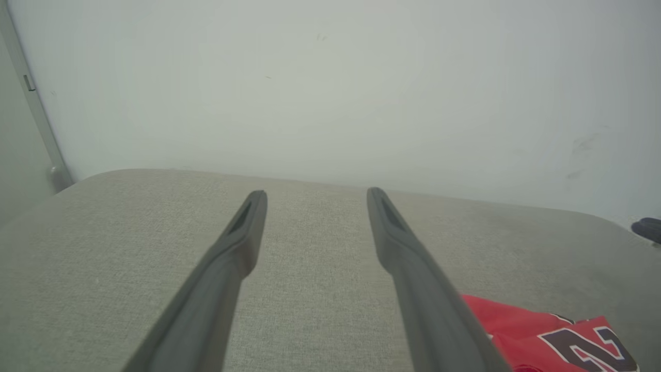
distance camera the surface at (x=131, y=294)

It's roughly 24.0 cm from the lens.

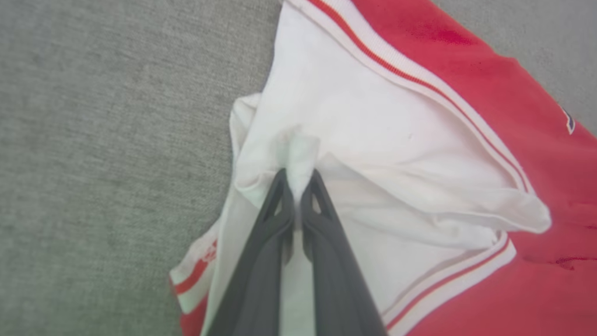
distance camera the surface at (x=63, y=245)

It's roughly 9.9 cm from the lens.

